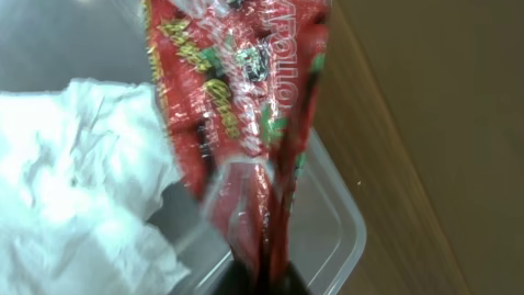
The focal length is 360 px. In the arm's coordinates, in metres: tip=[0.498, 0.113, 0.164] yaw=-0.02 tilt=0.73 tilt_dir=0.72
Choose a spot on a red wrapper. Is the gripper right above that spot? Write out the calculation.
Red wrapper: at (239, 20)
Going straight down, the gripper lands at: (127, 206)
Gap right in the picture ≈ -0.010 m, after correcting for the viewing angle (in raw pixels, the point is right of the landing spot)
Gap up in the picture ≈ 0.066 m
Picture right, in the arm's axes = (cos(yaw), sin(yaw)) = (cos(-0.02), sin(-0.02)) = (1.000, -0.020)
Picture up, in the arm's axes = (-sin(yaw), cos(yaw)) = (0.020, 1.000)
Move = gap right × picture right + gap up × picture up = -0.010 × (1.000, -0.020) + 0.066 × (0.020, 1.000) = (-0.009, 0.066) m
Target = tip + move = (0.498, 0.113) + (-0.009, 0.066) = (0.489, 0.179) m
Distance to move = √((-0.009)² + 0.066²) = 0.067 m
Lined up (within 0.02 m)? 0.067 ≥ 0.02, so no
